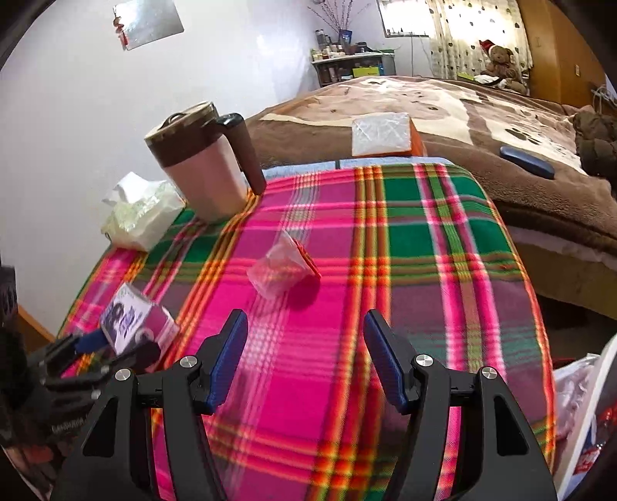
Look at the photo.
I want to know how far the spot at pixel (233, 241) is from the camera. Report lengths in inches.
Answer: roughly 9.2 inches
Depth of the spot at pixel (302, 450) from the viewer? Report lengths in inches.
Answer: roughly 3.8 inches
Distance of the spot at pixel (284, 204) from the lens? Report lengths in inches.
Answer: roughly 9.9 inches
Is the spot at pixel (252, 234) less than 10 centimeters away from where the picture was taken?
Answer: no
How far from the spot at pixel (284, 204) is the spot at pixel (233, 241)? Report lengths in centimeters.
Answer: roughly 6.6 centimeters
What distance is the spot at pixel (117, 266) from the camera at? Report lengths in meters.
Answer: roughly 0.274 meters
